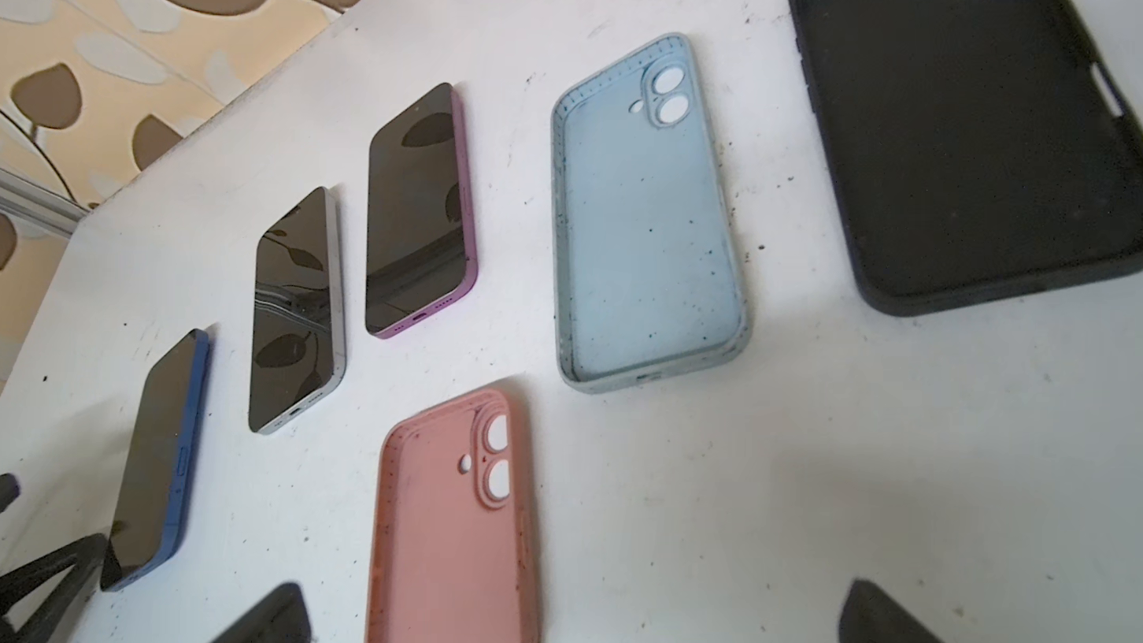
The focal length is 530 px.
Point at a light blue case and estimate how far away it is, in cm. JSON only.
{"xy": [652, 316], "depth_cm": 20.2}
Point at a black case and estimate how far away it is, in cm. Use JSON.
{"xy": [1004, 191], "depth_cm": 15.6}
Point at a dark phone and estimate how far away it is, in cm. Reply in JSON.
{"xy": [154, 487], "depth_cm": 32.4}
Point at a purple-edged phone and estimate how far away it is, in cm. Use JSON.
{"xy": [422, 243], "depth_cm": 28.2}
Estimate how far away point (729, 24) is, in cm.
24.4
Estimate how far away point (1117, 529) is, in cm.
12.2
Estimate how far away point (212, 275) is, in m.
0.419
